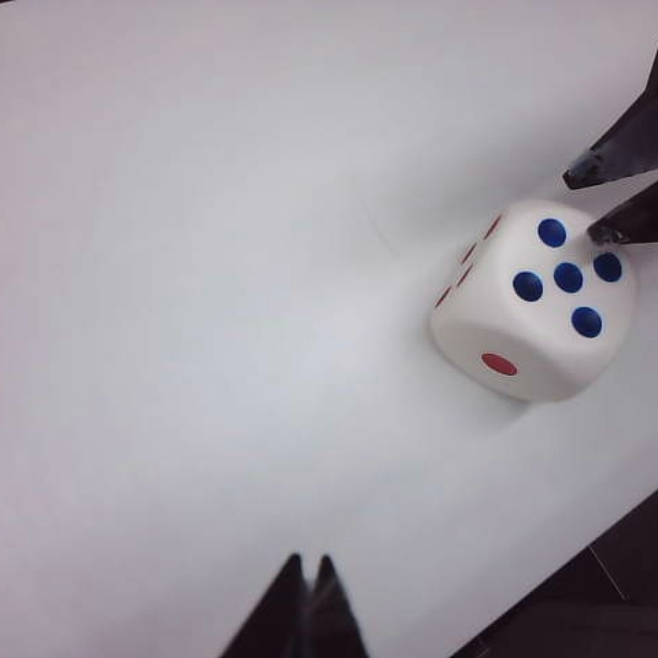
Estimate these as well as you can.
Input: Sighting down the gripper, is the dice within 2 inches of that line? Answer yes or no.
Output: No.
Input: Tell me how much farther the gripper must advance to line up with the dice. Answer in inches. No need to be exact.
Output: 8 inches.
